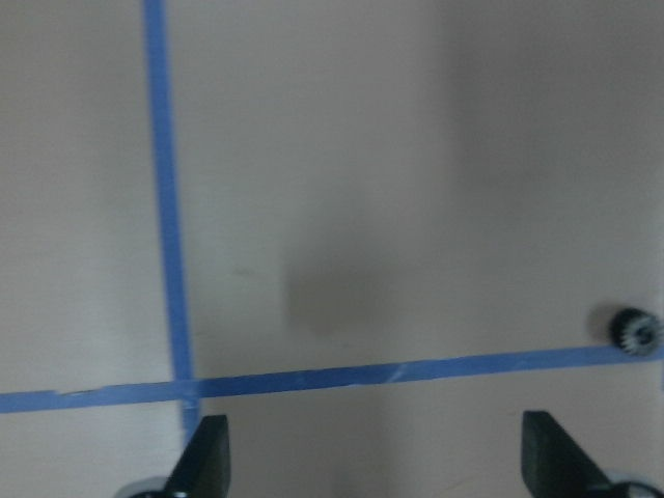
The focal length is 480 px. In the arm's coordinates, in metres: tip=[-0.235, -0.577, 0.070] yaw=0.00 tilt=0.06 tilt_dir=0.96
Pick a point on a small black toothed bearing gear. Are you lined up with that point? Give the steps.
Small black toothed bearing gear: at (637, 331)
Spot straight below the gripper: (355, 357)
Gap right in the image ≈ 0.141 m
Gap up in the image ≈ 0.009 m
Image right, in the arm's axes = (cos(yaw), sin(yaw)) = (cos(0.00), sin(0.00)) = (1.000, 0.000)
Image up, in the arm's axes = (-sin(yaw), cos(yaw)) = (0.000, 1.000)
Move = gap right × image right + gap up × image up = 0.141 × (1.000, 0.000) + 0.009 × (0.000, 1.000) = (0.141, 0.009) m
New position = tip + move = (-0.235, -0.577) + (0.141, 0.009) = (-0.094, -0.568) m
Distance to move = √(0.141² + 0.009²) = 0.141 m
Lined up (within 0.02 m)? 0.141 ≥ 0.02, so no
